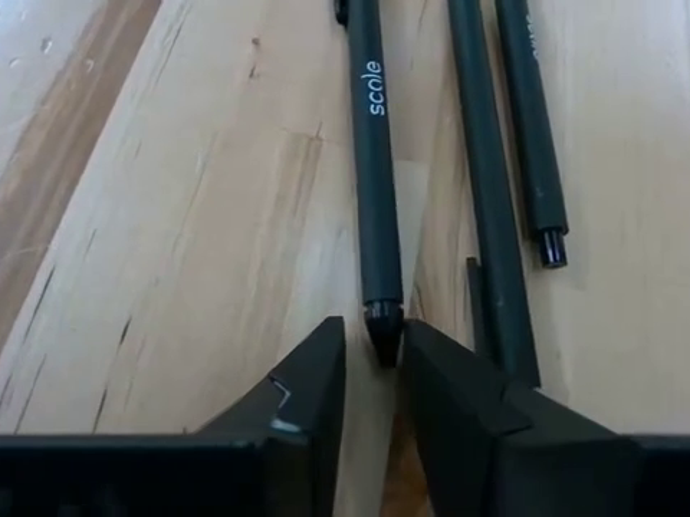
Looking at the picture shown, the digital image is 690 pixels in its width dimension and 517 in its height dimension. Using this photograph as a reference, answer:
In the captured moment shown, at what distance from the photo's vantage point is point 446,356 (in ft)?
0.274

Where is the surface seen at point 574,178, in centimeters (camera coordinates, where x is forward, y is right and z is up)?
(13.3, 6.5, 2.3)

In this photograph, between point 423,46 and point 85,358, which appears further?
point 423,46

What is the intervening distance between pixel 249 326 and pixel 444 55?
3.96 inches

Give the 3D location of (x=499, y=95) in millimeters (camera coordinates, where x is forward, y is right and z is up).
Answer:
(138, 46, 48)

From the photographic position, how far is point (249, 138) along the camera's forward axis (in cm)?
12.2

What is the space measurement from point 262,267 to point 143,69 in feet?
0.214

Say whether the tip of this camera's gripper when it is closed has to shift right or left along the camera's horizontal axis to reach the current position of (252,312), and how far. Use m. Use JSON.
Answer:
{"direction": "left", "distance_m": 0.029}

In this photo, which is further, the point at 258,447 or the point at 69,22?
the point at 69,22

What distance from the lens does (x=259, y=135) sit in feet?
0.402

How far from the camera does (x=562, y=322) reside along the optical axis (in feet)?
0.386

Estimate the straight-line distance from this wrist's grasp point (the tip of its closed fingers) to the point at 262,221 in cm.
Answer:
4.1

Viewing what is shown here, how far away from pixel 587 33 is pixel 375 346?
0.424 ft

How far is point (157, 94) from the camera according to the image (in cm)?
12.2

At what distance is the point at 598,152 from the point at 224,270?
0.369 feet

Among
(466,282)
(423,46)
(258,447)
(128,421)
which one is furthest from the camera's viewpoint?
(423,46)

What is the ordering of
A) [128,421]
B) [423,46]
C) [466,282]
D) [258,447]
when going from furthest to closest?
[423,46], [466,282], [128,421], [258,447]

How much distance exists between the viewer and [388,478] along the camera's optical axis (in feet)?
0.318

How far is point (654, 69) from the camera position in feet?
0.502

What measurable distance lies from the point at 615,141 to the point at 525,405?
4.29 inches

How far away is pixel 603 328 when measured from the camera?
119 millimetres

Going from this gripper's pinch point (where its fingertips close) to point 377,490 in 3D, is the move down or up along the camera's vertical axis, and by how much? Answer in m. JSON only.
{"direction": "down", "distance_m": 0.028}

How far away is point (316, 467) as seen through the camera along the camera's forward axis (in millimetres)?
60

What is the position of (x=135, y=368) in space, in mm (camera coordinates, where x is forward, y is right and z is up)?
(97, -44, -23)

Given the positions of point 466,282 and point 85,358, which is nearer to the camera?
point 85,358

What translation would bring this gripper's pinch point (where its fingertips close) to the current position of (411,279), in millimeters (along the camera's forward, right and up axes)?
(6, 8, 15)

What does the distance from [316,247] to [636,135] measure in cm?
10.6
